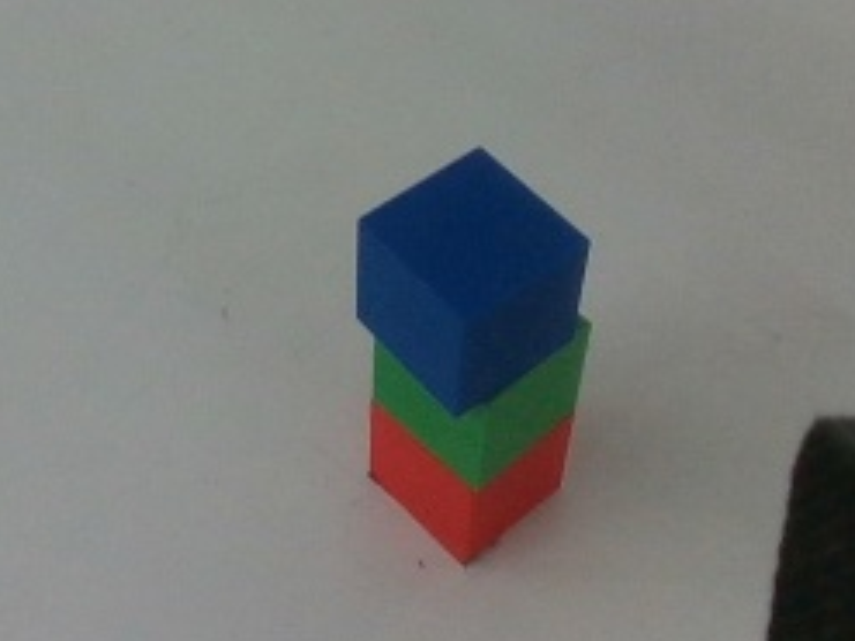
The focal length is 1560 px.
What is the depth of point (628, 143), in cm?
68.5
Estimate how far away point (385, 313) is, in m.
0.486
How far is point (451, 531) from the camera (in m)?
0.549
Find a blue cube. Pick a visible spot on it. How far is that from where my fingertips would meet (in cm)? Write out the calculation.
Where the fingertips would meet: at (306, 535), depth ≈ 11.9 cm
Blue cube: at (469, 247), depth ≈ 46.2 cm
Ahead = object depth − fingertip depth = 46.2 − 11.9 = 34.3 cm
Right of the fingertips ≈ 6.7 cm
Down from the fingertips ≈ 0.7 cm
Distance = √(ahead² + right² + down²) = √(34.3² + 6.7² + 0.7²) = 35.0 cm
